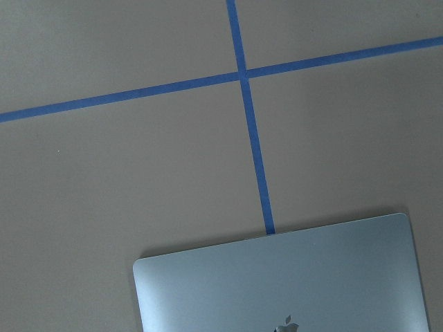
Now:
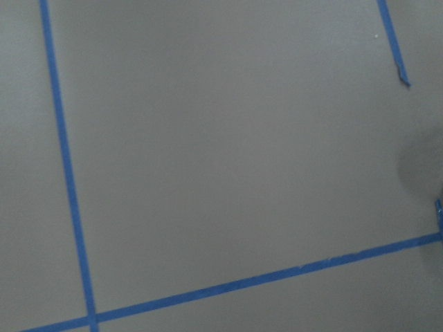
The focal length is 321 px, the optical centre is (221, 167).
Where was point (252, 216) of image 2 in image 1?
out of view
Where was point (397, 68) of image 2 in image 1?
out of view
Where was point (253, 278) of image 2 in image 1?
[396, 49]
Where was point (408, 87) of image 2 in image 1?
out of view
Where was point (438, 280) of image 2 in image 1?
out of view
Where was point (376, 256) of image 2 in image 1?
out of view
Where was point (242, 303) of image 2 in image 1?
[384, 72]
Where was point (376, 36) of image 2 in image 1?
out of view
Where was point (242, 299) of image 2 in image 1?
[384, 68]
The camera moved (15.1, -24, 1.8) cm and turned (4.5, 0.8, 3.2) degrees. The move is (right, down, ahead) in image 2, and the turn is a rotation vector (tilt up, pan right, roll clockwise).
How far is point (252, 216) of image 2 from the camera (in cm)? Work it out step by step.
Same point in image 1: out of view, so can't triangulate
Depth ≈ 36.5 cm
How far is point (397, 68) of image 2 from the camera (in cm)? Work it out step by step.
Same point in image 1: out of view, so can't triangulate
Depth ≈ 37.9 cm
